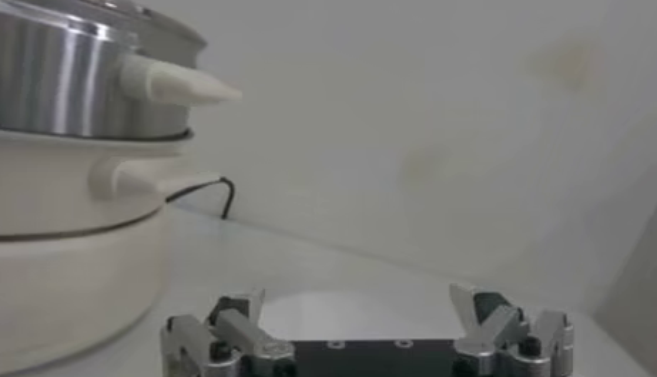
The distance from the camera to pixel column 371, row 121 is 59.4 cm.
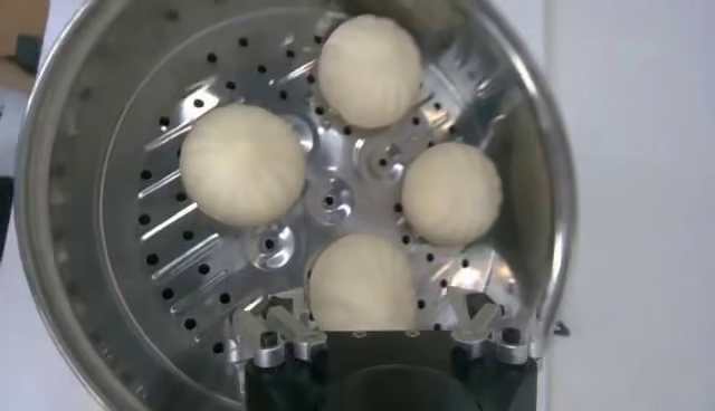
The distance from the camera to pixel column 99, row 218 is 21.0 cm.
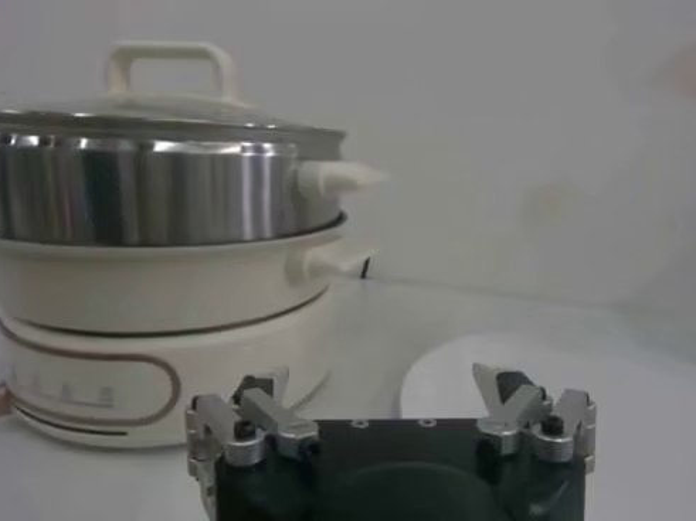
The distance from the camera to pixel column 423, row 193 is 63.4 cm.
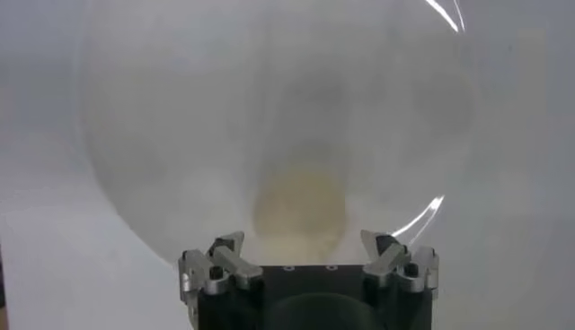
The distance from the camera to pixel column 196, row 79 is 23.2 cm.
